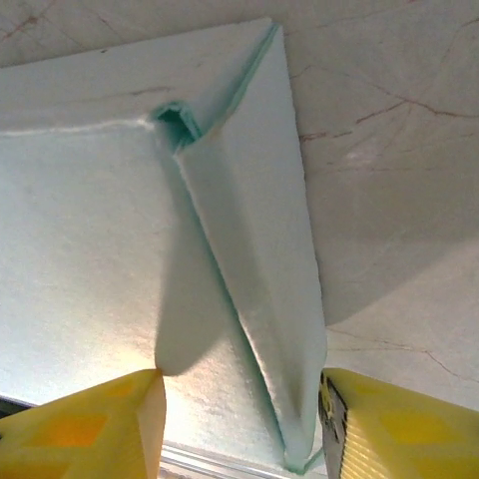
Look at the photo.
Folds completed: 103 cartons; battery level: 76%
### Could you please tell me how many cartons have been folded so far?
So far, 103 cartons have been folded.

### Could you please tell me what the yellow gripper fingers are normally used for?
They are normally used for grasping and holding objects.

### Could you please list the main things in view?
A pale box, yellow gripper fingers, a marble-like surface

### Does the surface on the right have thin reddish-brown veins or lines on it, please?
Yes, thin reddish-brown lines run across the surface.

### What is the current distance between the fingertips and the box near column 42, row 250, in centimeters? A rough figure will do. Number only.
5

